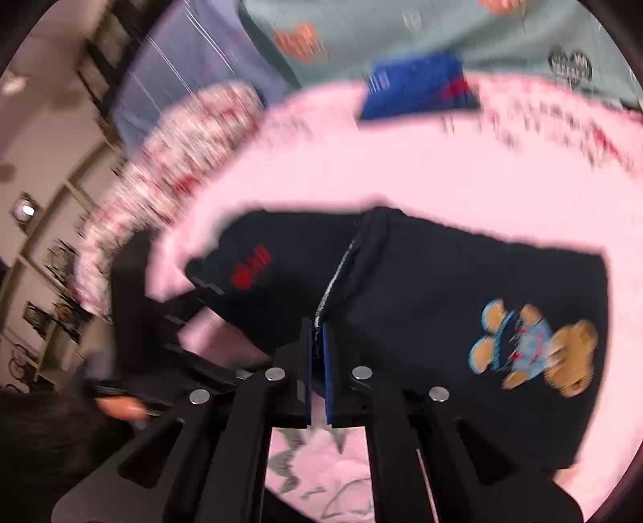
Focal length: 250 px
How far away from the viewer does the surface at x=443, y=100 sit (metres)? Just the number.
0.316
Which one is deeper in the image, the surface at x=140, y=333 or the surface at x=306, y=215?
surface at x=306, y=215
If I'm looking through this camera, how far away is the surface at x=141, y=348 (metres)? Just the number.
0.111
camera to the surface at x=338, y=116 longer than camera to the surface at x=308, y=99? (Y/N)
N
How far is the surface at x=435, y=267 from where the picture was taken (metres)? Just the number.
0.169
